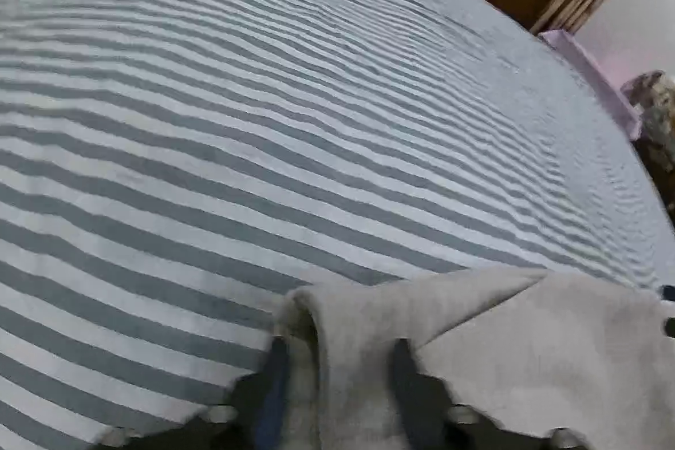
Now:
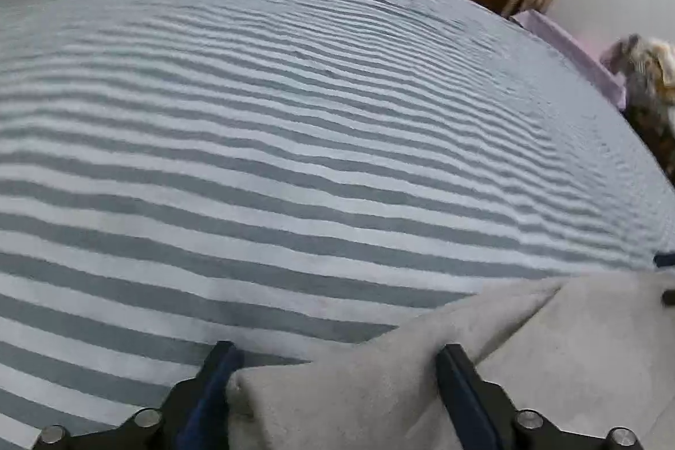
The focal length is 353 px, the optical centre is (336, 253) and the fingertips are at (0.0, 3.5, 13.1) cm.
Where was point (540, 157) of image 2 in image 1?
[544, 170]
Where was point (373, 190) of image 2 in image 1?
[403, 173]
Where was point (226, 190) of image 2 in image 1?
[290, 154]
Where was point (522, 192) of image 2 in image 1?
[524, 197]
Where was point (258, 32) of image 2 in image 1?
[314, 21]
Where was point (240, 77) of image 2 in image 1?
[299, 61]
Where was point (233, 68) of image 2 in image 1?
[293, 52]
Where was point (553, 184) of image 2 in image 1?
[552, 196]
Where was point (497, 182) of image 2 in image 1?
[503, 185]
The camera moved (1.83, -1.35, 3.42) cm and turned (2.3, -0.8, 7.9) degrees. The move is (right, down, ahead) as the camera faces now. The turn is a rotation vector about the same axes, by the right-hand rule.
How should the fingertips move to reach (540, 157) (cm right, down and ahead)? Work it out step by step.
Match in image 1: (544, 170)
Lens distortion: too large to triangulate
Depth by eye ~ 25.9 cm
Right of the camera ~ 17.5 cm
Down from the camera ~ -8.3 cm
From the fingertips = (right, down, depth) - fingertips = (17.5, -8.3, 25.9) - (0.0, 3.5, 13.1) = (17.5, -11.8, 12.8) cm
Would the fingertips close on that exact spot? no
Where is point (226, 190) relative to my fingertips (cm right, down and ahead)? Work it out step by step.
Match in image 1: (290, 154)
Lens distortion: small
With the camera's turn undone = (290, 154) rotated by (-2.3, 0.8, -7.9) degrees = (283, 176)
Disparity in x = 283 - 226 = 57 px
Pixels from centre = 283 - 336 = -53 px
Depth = (focal length * move right - pixels from centre * move ahead) / disparity = (353 * 1.83 - (-53) * 3.42) / 57 = (645.99 - (-181.26)) / 57 = 827.25 / 57 = 14.5 cm
Right of the camera ~ -4.8 cm
Down from the camera ~ -2.7 cm
From the fingertips = (right, down, depth) - fingertips = (-4.8, -2.7, 14.5) - (0.0, 3.5, 13.1) = (-4.8, -6.2, 1.4) cm
Would the fingertips close on that exact spot? no
